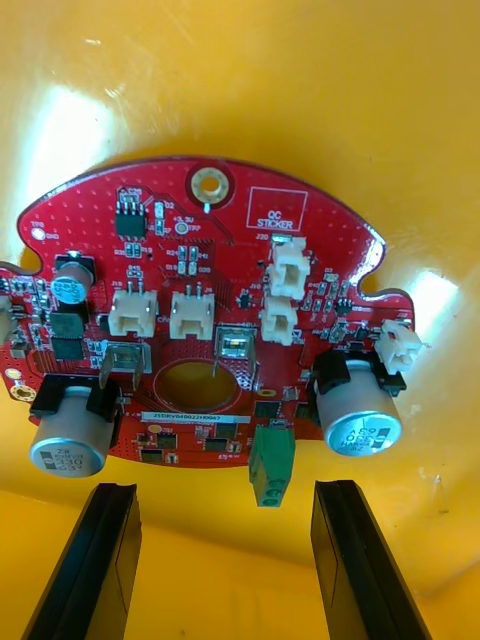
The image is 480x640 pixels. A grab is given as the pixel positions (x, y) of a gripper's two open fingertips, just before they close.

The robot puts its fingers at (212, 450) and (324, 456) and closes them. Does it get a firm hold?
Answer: Yes

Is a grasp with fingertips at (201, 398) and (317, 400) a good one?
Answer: No

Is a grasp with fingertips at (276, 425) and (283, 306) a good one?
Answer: No

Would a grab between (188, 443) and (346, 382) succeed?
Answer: No

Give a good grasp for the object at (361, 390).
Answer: [[274, 407], [467, 342]]

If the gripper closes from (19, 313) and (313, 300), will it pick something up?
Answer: No

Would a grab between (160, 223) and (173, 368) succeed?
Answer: Yes

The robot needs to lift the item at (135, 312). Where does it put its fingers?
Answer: [[161, 243], [167, 357]]

